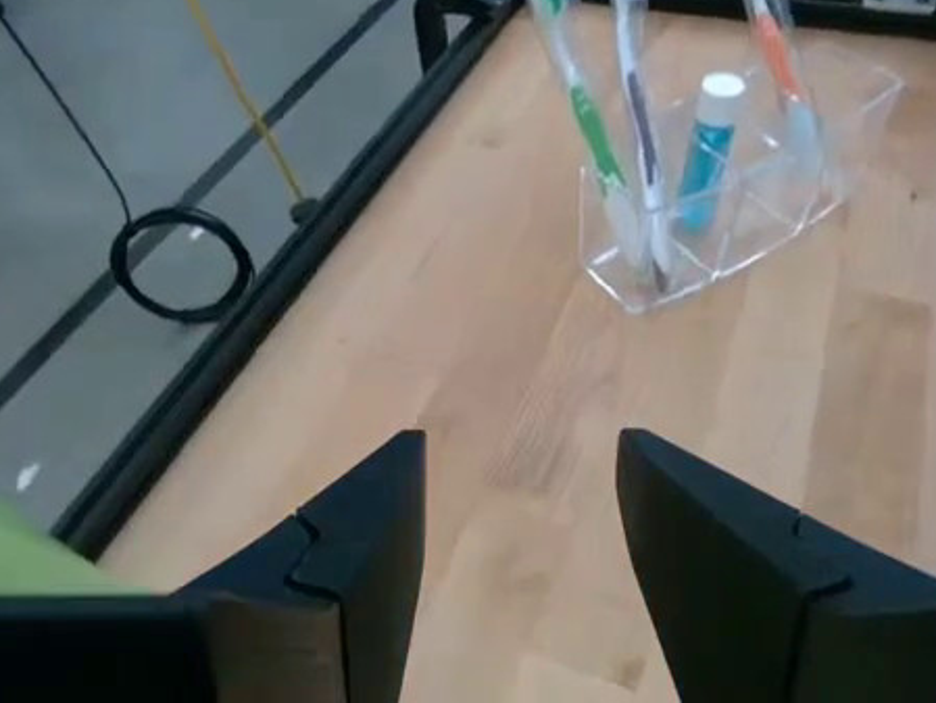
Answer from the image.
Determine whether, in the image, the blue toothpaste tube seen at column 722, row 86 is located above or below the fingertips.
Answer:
above
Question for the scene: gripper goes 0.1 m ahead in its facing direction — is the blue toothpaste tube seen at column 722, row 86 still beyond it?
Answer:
yes
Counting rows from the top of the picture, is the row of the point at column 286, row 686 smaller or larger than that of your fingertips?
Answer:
larger
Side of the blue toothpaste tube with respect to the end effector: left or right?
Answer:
right
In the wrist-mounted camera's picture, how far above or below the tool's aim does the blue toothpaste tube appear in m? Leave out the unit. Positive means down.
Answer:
-0.057
